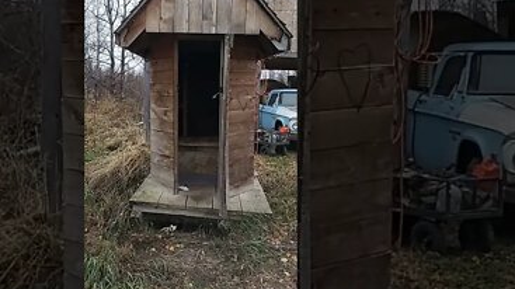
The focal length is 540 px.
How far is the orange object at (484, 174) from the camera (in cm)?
224.6
